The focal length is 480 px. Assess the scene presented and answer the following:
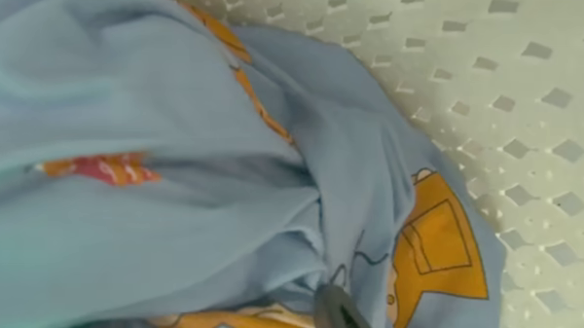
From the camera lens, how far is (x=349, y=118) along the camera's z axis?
11.7cm

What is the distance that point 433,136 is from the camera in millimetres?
140

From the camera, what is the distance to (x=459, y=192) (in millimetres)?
138

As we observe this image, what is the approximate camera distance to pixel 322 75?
4.95 inches

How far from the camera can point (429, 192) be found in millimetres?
135

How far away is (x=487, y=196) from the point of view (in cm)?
13.7

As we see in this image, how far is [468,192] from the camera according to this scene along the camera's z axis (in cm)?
14.3

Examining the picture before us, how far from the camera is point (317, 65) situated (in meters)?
0.126

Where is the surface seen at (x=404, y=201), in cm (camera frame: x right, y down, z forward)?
(2.7, 1.0, 12.2)

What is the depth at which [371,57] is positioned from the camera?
0.416 feet
